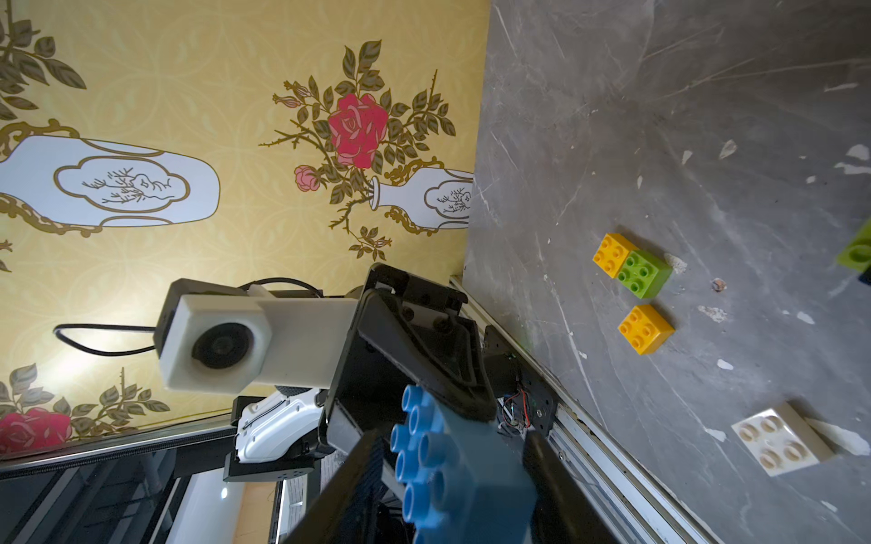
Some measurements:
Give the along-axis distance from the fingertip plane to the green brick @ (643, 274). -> 187 millimetres
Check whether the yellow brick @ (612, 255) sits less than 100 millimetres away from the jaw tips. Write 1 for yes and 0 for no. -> 0
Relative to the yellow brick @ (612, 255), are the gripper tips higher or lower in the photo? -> lower
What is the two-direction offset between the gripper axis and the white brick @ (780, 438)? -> right: 217 millimetres, down: 91 millimetres
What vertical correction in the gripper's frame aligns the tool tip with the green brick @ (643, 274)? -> down: 36 millimetres
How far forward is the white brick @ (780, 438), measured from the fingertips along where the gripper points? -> 72 millimetres
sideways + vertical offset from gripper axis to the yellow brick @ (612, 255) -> right: 166 millimetres, down: 35 millimetres
